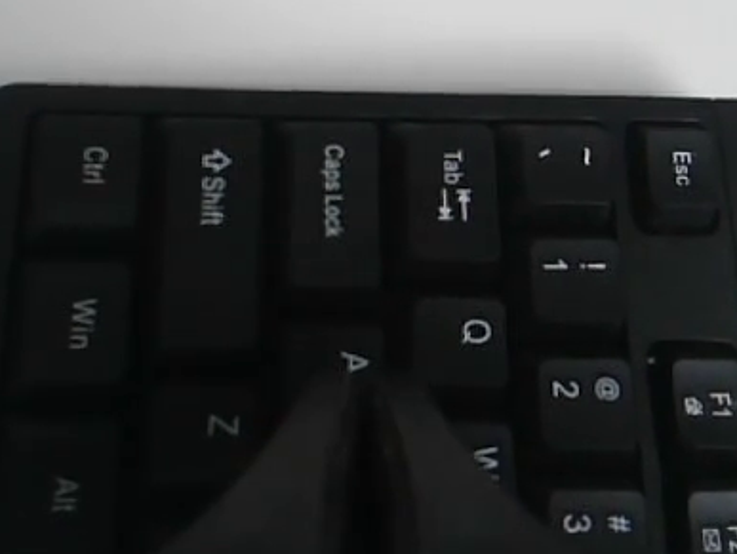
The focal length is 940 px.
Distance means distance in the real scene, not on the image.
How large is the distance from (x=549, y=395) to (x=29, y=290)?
0.079m

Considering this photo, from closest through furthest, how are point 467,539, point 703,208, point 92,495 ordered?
point 467,539 < point 92,495 < point 703,208

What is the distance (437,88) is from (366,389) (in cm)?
8.4

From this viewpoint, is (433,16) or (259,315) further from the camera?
(433,16)

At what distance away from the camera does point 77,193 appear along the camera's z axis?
0.474ft

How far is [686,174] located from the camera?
0.507 feet

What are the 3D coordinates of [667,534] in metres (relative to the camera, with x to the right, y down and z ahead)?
(0.043, 0.037, 0.141)

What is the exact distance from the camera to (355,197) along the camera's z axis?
14.8 cm

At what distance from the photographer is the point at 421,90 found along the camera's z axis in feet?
0.582

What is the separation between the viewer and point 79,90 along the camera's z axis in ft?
0.502

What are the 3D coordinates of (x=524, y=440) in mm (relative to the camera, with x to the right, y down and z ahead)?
(23, 24, 142)

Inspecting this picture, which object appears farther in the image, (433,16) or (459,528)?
(433,16)

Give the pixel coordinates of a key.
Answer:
(347, 356)

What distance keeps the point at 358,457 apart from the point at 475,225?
0.058m

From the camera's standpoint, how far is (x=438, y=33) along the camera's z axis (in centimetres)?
18.1

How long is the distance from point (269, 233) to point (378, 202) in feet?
0.058

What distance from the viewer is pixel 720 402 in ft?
0.476

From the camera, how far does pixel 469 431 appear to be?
14.0 centimetres
